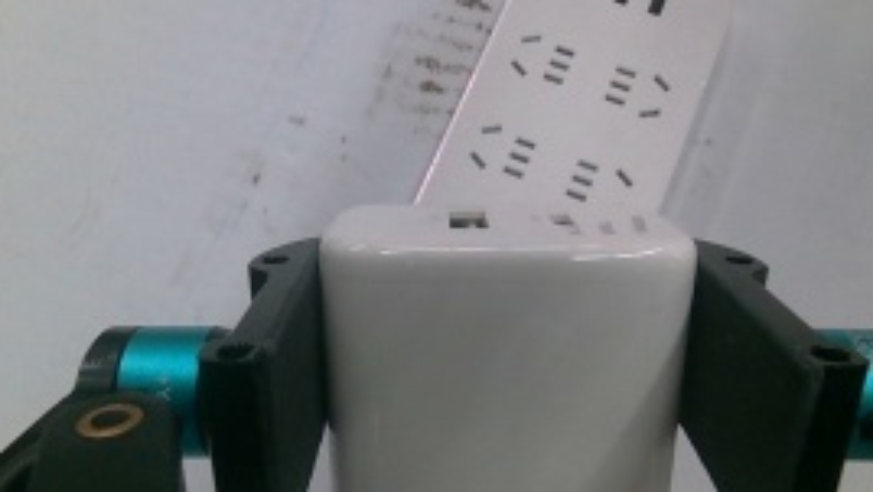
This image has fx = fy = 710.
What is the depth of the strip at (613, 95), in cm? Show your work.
True size ≈ 8.8 cm
Opposite edges: (487, 47), (691, 125)
Apparent size = √((691 − 487)² + (125 − 47)²) = 218 px
Distance = focal length × true size ÷ apparent size = 710 × 8.8 ÷ 218 = 28.7 cm
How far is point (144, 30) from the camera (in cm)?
33.9
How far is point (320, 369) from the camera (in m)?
0.101
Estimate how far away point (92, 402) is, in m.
0.076
